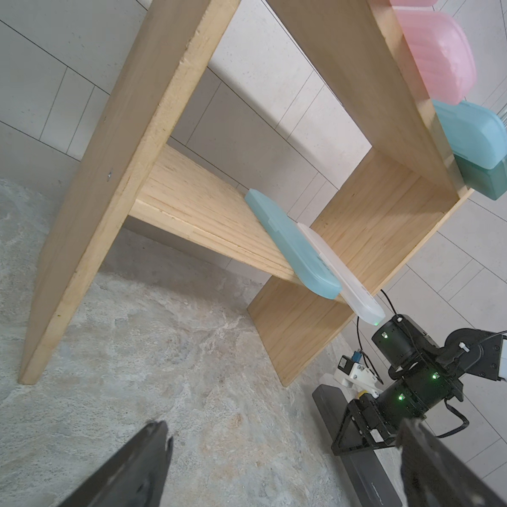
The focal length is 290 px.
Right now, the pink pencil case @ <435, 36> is 25.9 centimeters from the gripper tips.
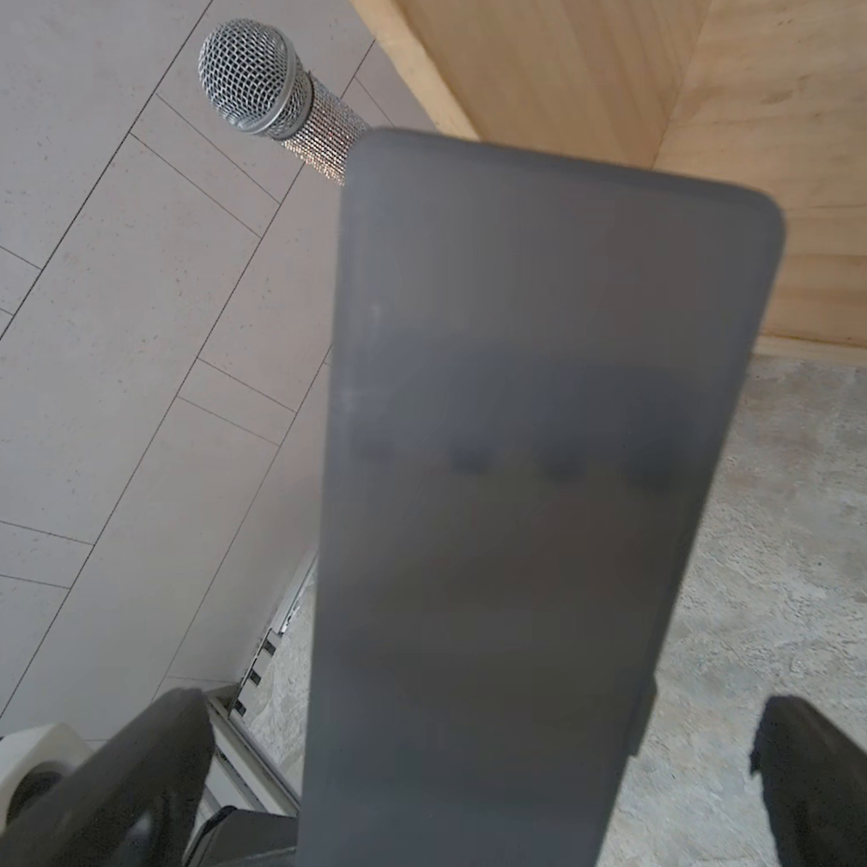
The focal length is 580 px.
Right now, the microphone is 29.1 centimeters from the gripper tips.
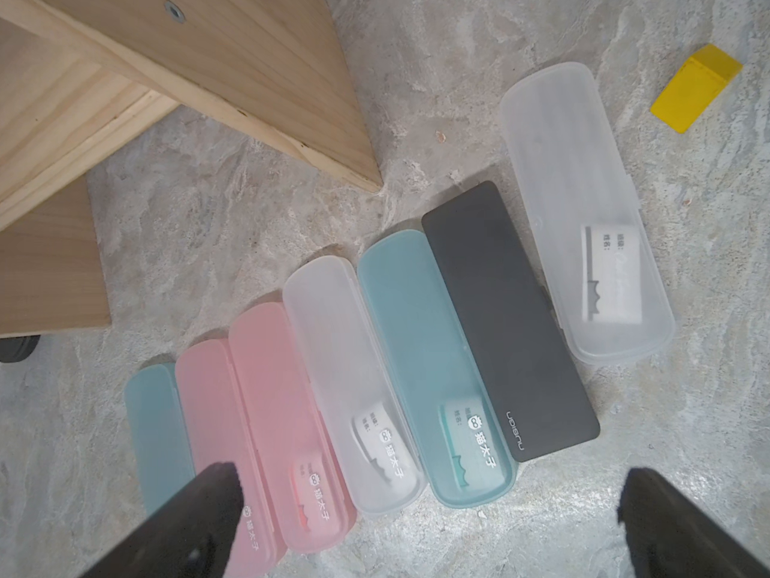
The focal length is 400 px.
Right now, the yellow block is 31.2 centimeters from the gripper tips.
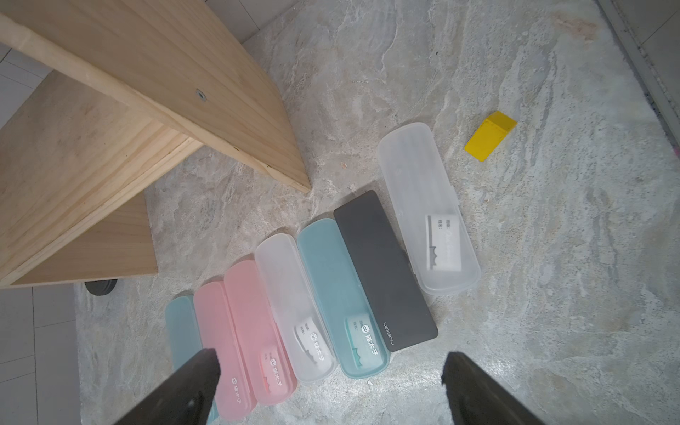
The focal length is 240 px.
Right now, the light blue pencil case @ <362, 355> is 27.3 centimeters from the gripper tips.
